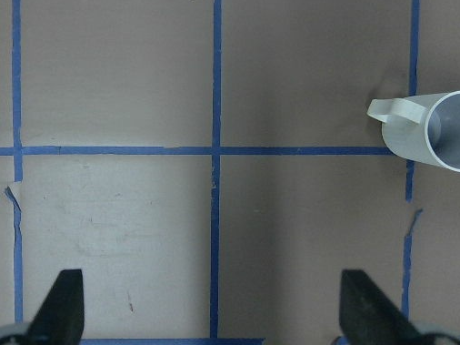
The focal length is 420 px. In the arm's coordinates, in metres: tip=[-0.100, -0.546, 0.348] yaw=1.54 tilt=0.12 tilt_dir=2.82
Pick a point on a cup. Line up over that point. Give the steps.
Cup: at (423, 126)
Going straight down, the gripper lands at: (179, 176)
Gap right in the picture ~ 0.242 m
Gap up in the picture ~ 0.055 m
Picture right, in the arm's axes = (cos(yaw), sin(yaw)) = (cos(1.54), sin(1.54)) = (0.031, 1.000)
Picture up, in the arm's axes = (-sin(yaw), cos(yaw)) = (-1.000, 0.031)
Move = gap right * picture right + gap up * picture up = 0.242 * (0.031, 1.000) + 0.055 * (-1.000, 0.031) = (-0.047, 0.244) m
Target = tip + move = (-0.100, -0.546) + (-0.047, 0.244) = (-0.147, -0.302) m
Distance to move = sqrt((-0.047)**2 + 0.244**2) = 0.248 m
Lined up to begin with (within 0.02 m)? 0.248 >= 0.02, so no
